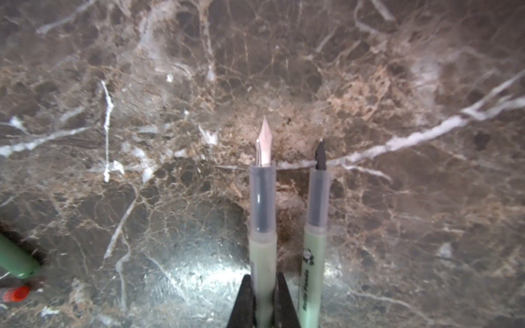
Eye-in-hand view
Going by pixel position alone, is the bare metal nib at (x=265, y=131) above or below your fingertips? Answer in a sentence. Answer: In the picture, the bare metal nib at (x=265, y=131) is above the fingertips.
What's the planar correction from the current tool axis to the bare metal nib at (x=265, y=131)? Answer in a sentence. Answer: Jog 0.3 cm to the left and 5.8 cm up.
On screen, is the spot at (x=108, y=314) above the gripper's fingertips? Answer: No.
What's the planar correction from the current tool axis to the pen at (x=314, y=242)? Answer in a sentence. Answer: Jog 2.3 cm to the right and 1.3 cm up.
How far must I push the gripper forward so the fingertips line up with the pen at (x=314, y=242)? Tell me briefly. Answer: The pen at (x=314, y=242): 0.6 cm.
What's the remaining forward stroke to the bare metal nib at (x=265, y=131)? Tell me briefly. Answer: Approximately 3.3 cm.
